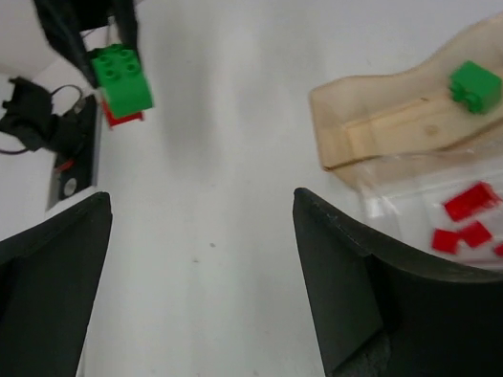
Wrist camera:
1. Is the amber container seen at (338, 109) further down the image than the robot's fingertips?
no
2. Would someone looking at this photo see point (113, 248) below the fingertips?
yes
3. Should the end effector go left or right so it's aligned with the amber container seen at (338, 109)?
right
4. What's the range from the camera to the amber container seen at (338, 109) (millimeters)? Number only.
358
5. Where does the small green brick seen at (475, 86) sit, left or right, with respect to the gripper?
right
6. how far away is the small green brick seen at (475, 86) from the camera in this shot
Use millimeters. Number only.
286
